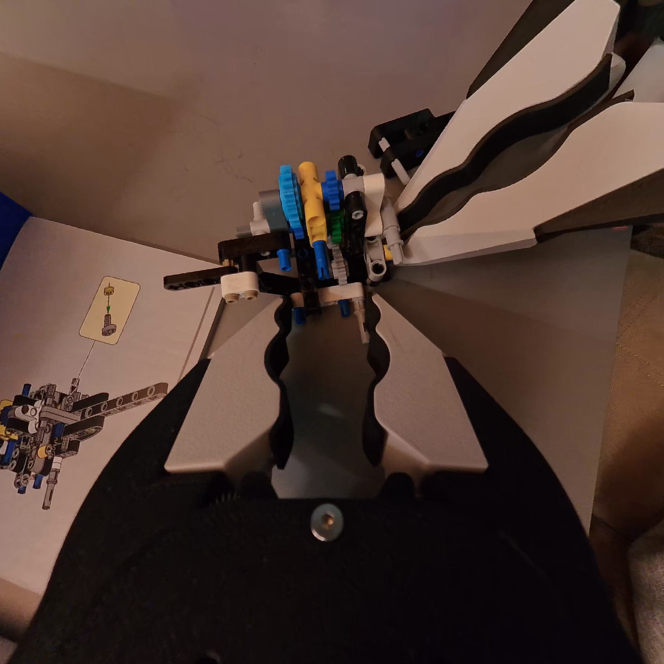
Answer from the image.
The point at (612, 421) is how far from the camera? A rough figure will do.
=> 17 cm
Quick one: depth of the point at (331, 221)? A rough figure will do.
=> 12 cm
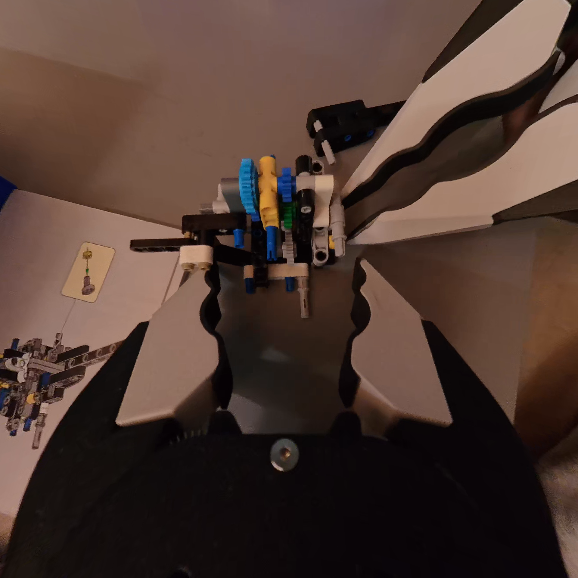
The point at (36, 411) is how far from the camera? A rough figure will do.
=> 13 cm
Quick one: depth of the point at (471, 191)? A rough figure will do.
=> 10 cm
